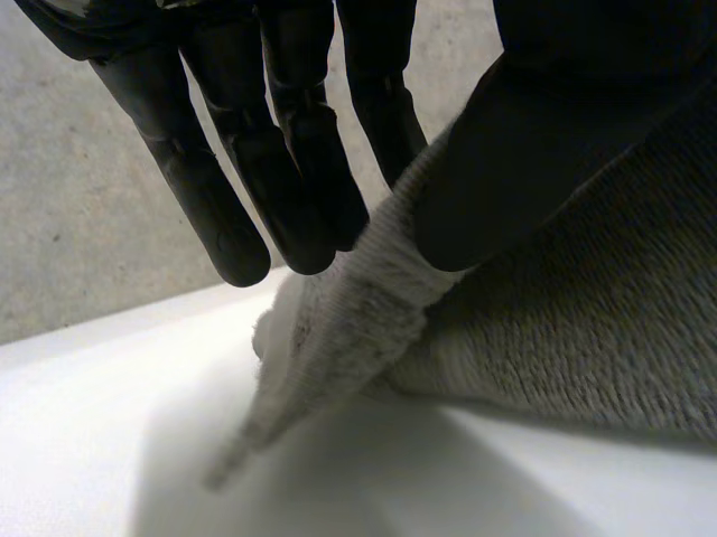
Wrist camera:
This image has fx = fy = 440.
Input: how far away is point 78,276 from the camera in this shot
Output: 49.7 cm
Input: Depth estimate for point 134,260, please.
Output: 51.9 cm
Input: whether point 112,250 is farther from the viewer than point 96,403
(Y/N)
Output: Y
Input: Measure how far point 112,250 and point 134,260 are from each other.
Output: 2.6 cm
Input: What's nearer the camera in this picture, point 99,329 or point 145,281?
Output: Point 99,329
